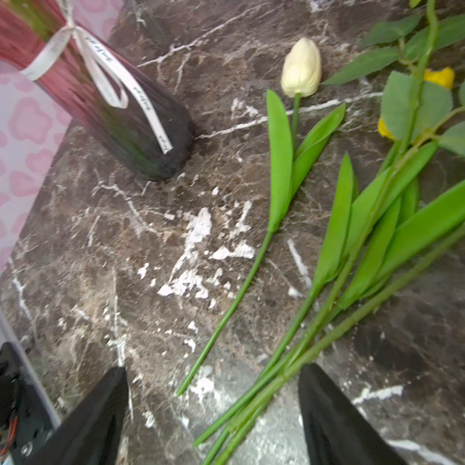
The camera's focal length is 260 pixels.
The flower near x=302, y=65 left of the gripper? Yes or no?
No
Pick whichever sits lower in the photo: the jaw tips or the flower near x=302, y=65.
The jaw tips
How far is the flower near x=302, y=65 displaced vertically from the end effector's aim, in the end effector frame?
Up by 0.110 metres
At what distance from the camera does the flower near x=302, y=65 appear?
0.237 metres
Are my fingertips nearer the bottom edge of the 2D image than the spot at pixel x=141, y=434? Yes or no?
No
